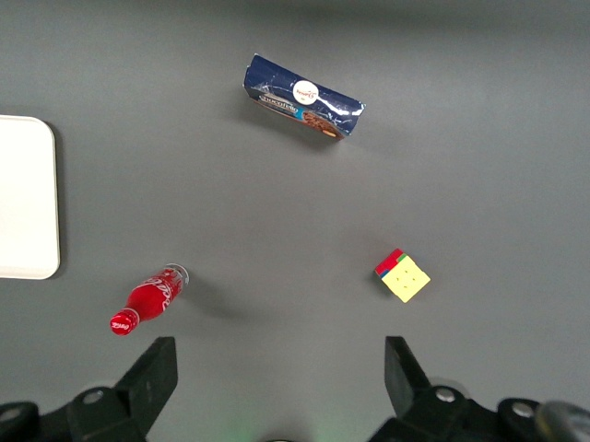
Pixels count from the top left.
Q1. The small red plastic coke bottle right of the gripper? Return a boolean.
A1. false

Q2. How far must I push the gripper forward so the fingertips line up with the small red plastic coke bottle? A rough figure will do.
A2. 0.32 meters

